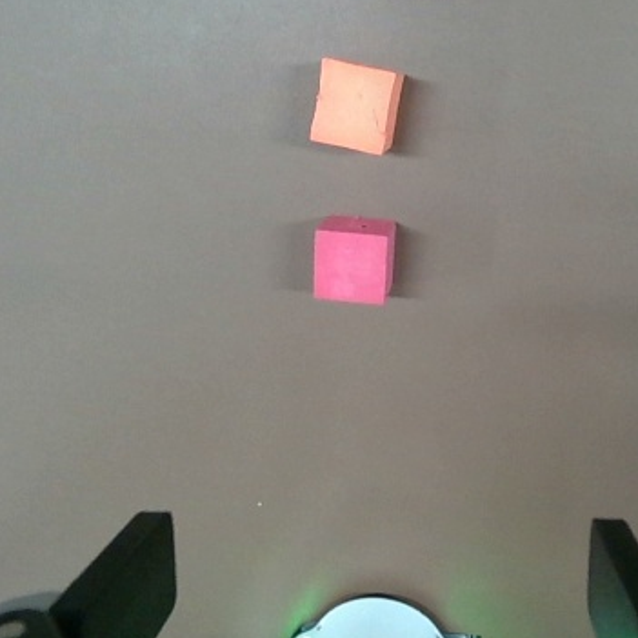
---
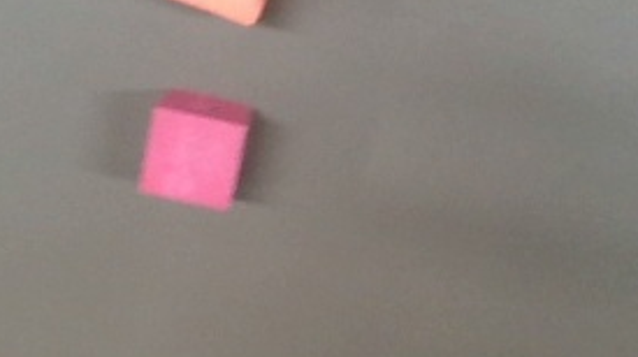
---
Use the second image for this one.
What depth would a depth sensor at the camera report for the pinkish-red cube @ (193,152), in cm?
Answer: 58.2 cm.
